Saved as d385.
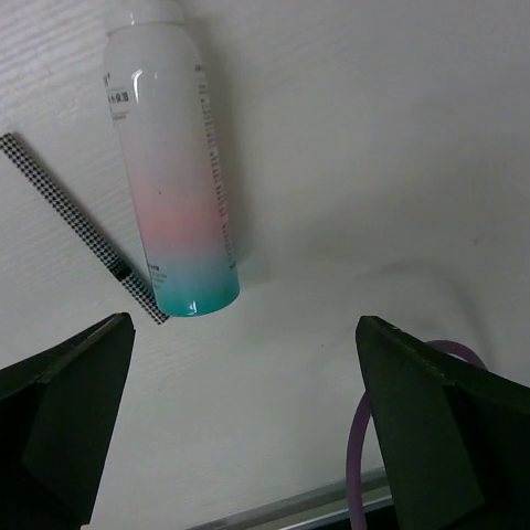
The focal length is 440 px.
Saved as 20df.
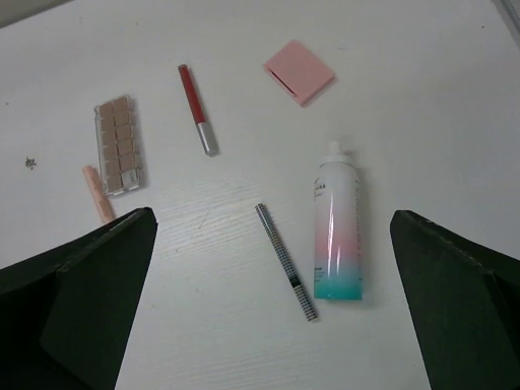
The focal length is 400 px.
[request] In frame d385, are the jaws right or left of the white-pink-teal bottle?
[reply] Right.
